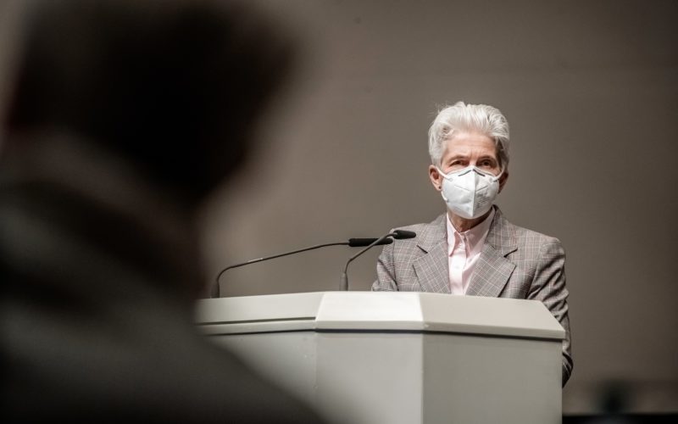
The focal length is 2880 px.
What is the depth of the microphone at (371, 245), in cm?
602.1
